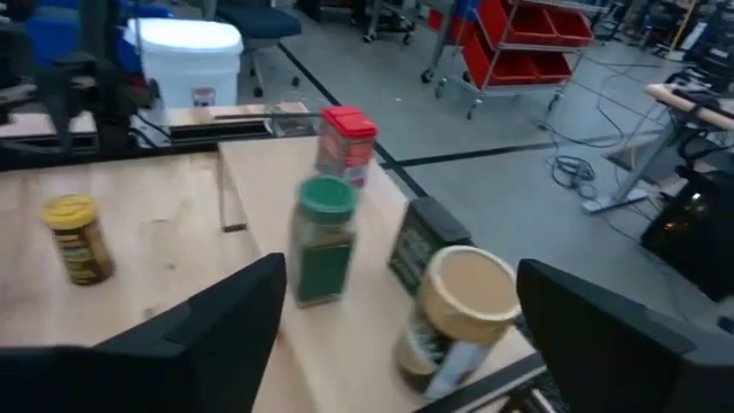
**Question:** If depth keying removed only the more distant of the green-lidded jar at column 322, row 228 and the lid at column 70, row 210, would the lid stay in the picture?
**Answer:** no

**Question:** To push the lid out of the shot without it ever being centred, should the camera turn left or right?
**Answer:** right

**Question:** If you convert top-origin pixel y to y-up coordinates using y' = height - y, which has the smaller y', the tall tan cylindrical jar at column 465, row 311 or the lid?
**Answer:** the tall tan cylindrical jar

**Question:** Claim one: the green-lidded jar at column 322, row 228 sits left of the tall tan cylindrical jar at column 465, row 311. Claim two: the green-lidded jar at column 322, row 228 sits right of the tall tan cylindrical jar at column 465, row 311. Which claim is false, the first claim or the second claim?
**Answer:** the second claim

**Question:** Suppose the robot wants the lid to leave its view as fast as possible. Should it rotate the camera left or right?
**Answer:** right

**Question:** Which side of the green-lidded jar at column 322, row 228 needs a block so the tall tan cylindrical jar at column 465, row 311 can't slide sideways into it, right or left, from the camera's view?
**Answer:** right

